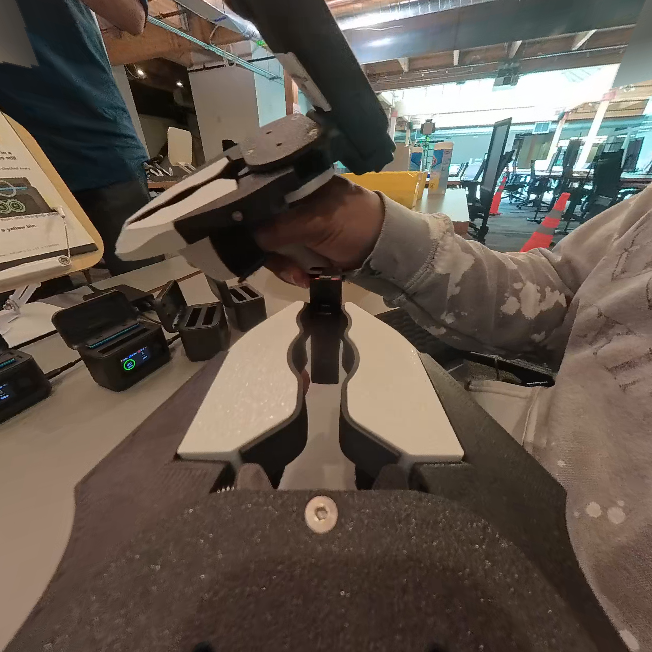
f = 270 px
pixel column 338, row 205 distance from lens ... 0.2 m
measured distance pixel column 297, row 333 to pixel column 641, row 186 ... 3.8 m
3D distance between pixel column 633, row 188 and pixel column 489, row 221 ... 2.2 m
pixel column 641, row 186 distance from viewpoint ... 2.4 m
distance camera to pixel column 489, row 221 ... 4.5 m
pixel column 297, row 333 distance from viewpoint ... 0.1 m
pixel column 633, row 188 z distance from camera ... 2.4 m
